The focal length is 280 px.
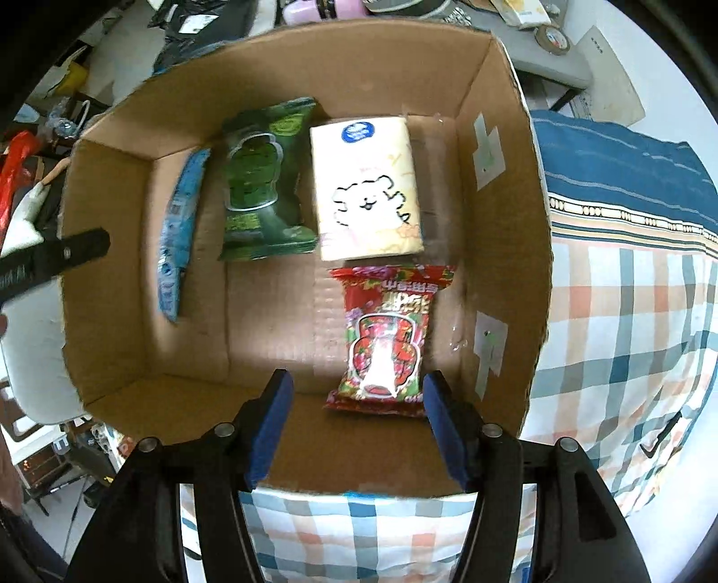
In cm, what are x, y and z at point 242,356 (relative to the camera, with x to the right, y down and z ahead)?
(-10.0, 4.6, 22.6)

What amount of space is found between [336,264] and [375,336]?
64mm

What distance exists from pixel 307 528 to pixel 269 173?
37.1cm

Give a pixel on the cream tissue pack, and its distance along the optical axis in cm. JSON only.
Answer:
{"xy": [368, 189], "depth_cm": 15.4}

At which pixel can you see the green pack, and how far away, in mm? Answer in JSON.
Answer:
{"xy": [265, 184], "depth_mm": 164}

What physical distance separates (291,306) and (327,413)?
8.8 centimetres

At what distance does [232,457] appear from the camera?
6.4 cm

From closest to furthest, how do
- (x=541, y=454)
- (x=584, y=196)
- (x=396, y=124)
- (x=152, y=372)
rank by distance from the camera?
(x=541, y=454) → (x=396, y=124) → (x=584, y=196) → (x=152, y=372)

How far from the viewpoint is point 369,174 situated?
0.152m

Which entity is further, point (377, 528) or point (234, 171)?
point (377, 528)

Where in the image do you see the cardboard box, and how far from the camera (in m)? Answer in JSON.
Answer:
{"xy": [503, 224], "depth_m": 0.134}

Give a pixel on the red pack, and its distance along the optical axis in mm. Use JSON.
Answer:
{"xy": [386, 337], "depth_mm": 181}

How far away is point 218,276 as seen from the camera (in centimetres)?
22.0

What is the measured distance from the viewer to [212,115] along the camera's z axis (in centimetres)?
16.4

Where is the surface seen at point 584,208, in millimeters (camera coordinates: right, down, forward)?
(210, -88, 180)

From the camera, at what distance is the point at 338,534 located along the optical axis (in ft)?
0.822

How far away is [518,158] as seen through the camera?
4.15 inches

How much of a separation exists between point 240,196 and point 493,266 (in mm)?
169

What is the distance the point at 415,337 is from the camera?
17.5cm

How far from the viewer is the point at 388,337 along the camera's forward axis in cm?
18.1

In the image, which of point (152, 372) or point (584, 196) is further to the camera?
point (152, 372)
